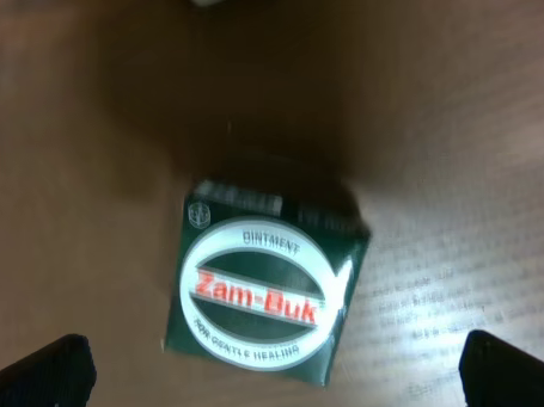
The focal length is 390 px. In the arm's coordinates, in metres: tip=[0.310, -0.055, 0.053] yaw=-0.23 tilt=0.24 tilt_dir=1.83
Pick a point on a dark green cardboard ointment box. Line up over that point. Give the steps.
Dark green cardboard ointment box: pixel (273, 251)
Spot straight below the gripper: (277, 287)
Error right in the picture ≈ -0.001 m
Error up in the picture ≈ 0.013 m
Picture right, in the arm's axes = (cos(yaw), sin(yaw)) = (cos(-0.23), sin(-0.23)) = (0.974, -0.228)
Picture up, in the arm's axes = (-sin(yaw), cos(yaw)) = (0.228, 0.974)
Move = error right × picture right + error up × picture up = -0.001 × (0.974, -0.228) + 0.013 × (0.228, 0.974) = (0.002, 0.013) m
Target = tip + move = (0.310, -0.055) + (0.002, 0.013) = (0.312, -0.042) m
Distance to move = √(0.002² + 0.013²) = 0.013 m
Already lined up (within 0.02 m)? 0.013 < 0.02, so yes
